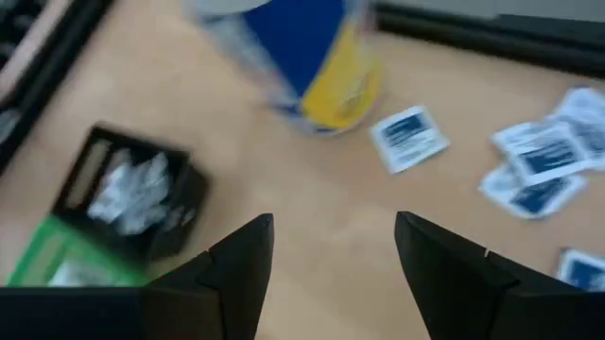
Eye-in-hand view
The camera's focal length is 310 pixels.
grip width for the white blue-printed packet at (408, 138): 2.0 inches
